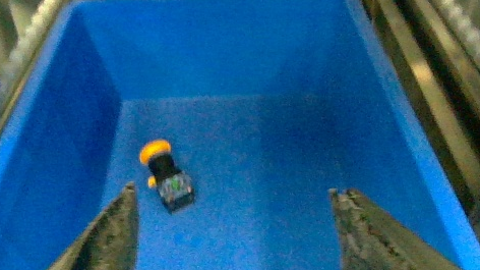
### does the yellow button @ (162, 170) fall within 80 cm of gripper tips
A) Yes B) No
A

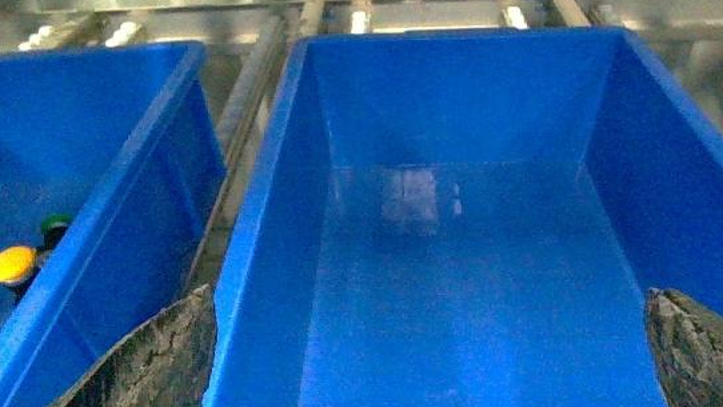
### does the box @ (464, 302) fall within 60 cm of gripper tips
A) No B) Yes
B

